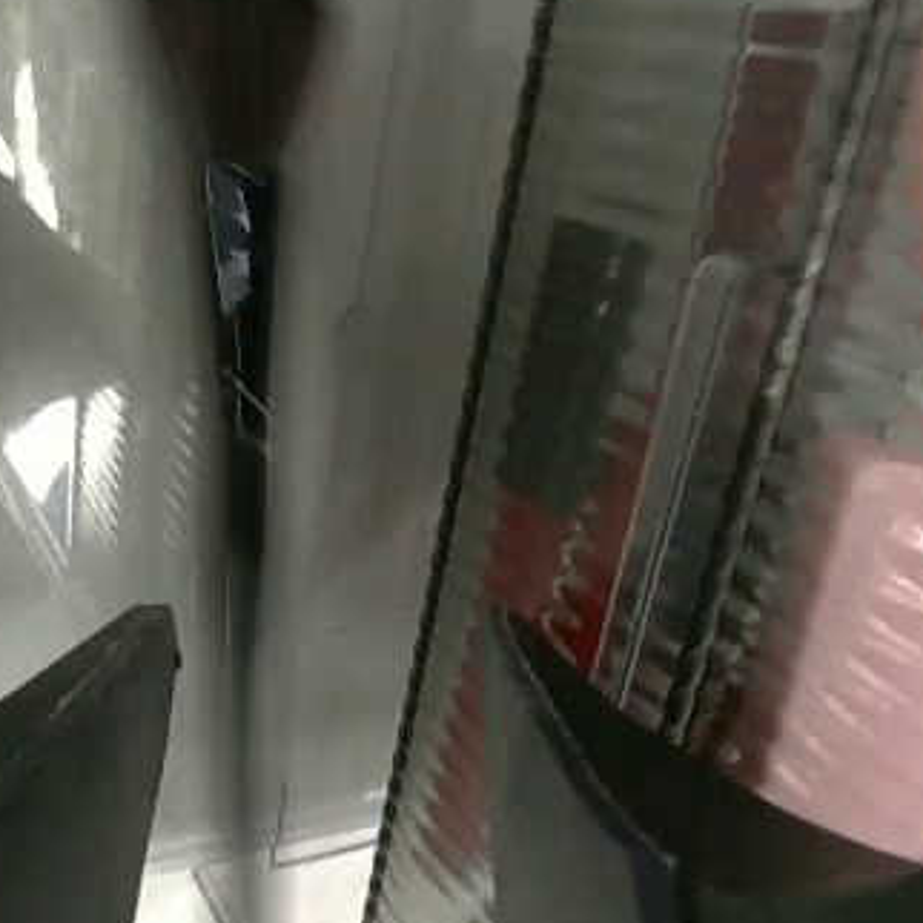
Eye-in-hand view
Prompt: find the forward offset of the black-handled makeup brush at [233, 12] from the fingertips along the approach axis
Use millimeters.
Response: 89 mm

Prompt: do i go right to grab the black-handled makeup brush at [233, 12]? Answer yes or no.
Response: no

